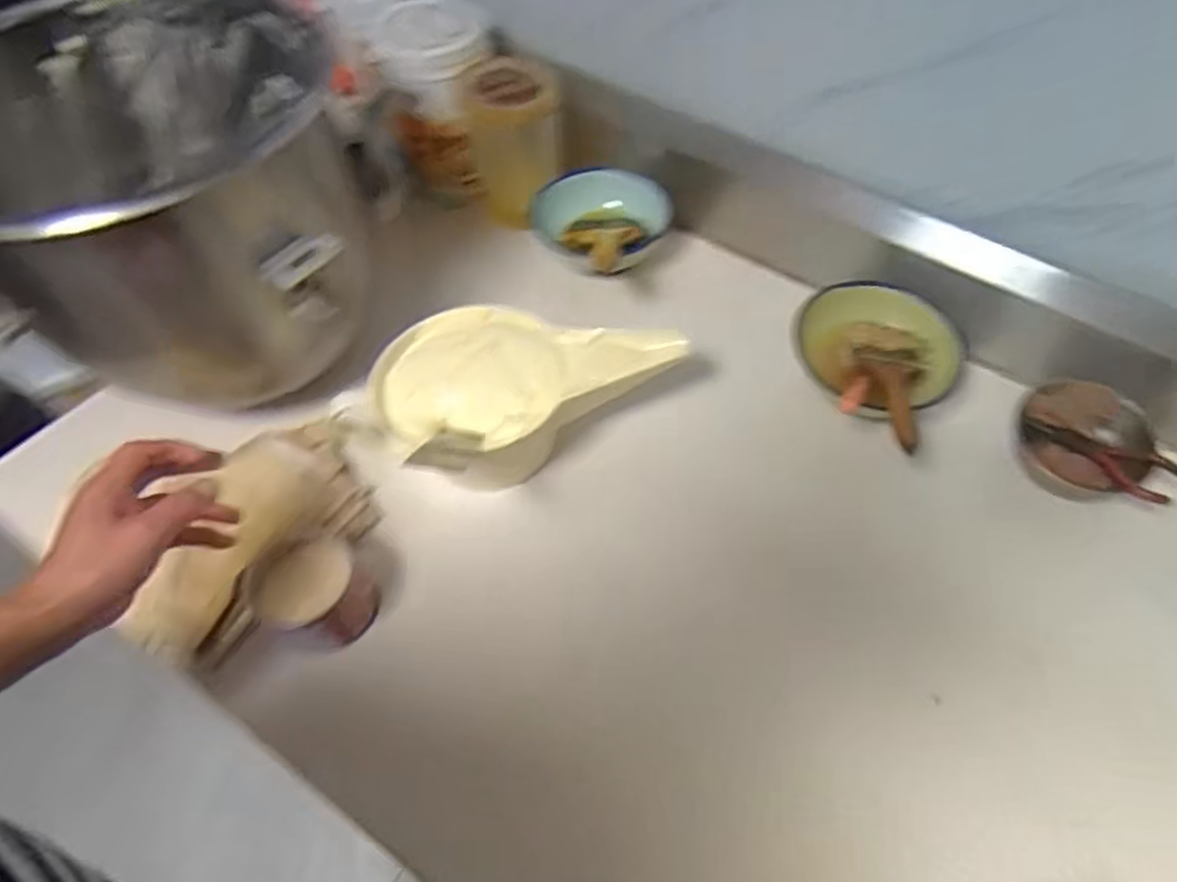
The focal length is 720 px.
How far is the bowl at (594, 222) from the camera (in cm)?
87.1
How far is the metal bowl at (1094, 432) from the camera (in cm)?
70.8
